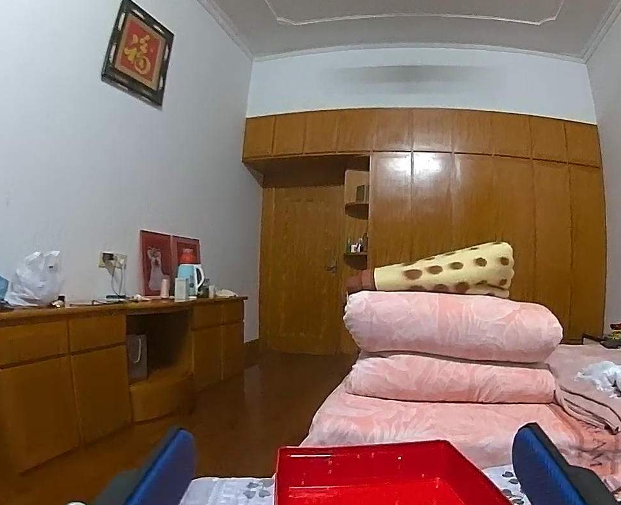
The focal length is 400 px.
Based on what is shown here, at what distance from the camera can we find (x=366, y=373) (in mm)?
1087

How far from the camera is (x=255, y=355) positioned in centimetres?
385.2

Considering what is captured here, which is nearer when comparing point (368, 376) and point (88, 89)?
point (368, 376)

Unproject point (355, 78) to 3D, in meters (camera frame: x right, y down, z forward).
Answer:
(0.412, -1.804, 3.783)

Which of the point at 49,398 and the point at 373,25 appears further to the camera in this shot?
the point at 373,25

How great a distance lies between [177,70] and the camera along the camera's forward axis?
2797mm

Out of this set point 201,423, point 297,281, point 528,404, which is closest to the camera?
point 528,404

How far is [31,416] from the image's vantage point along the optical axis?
1.14m

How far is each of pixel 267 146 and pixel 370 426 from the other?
342.8 cm

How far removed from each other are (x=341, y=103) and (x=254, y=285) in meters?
2.12

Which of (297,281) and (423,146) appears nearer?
(423,146)

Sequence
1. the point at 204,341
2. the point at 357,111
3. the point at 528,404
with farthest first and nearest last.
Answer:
1. the point at 357,111
2. the point at 204,341
3. the point at 528,404

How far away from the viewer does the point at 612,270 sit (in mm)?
2799

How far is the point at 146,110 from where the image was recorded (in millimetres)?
2512

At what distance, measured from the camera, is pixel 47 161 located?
1.73 meters

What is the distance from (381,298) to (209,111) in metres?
2.84

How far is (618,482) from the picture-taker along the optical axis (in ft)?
2.06

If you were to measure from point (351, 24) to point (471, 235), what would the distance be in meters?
2.37

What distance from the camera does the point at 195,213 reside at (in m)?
3.17

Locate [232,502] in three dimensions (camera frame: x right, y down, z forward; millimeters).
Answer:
(-111, 318, 433)

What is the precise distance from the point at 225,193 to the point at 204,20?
1682 millimetres

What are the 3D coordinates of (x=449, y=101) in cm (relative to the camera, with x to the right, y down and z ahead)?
(130.4, -152.4, 350.9)

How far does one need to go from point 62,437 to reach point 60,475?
183 millimetres
